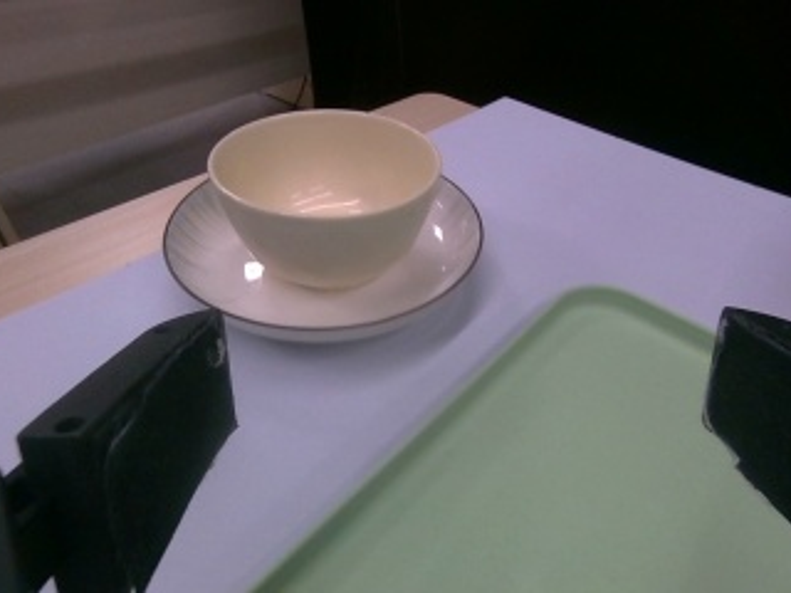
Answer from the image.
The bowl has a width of 100mm.
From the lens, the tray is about 218mm away.
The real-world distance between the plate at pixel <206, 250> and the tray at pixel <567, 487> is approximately 229mm.
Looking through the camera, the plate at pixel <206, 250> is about 309mm away.
